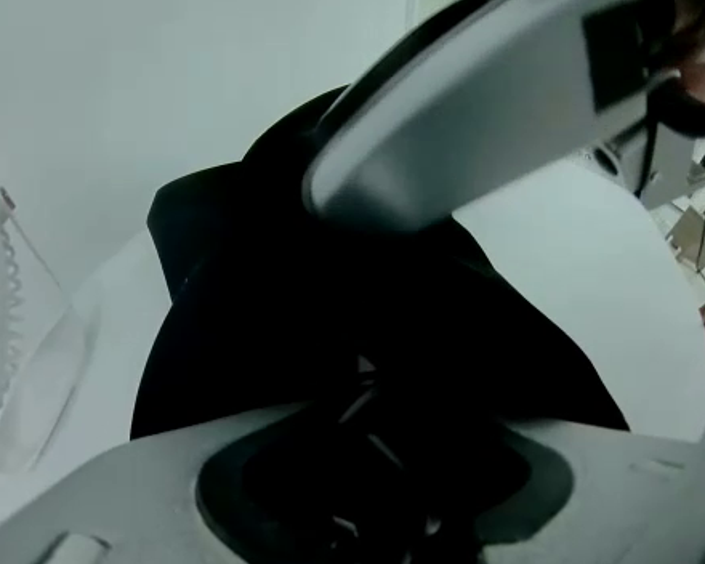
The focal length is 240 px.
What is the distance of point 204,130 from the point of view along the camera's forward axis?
34.0cm

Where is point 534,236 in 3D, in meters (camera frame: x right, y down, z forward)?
(0.191, -0.049, 0.211)

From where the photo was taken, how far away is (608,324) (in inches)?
6.17

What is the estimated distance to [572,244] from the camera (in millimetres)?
199

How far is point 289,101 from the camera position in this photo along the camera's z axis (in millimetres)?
495

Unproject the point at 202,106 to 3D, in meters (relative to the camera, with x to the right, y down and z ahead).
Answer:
(-0.251, -0.279, 0.316)

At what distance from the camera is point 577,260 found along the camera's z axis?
0.190 meters

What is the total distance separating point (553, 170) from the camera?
0.279m

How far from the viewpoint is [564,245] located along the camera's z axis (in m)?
0.200

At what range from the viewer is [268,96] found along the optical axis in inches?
17.03

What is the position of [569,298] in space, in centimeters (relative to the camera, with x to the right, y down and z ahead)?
(20.5, 1.7, 17.7)

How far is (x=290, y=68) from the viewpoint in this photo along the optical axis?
0.446m
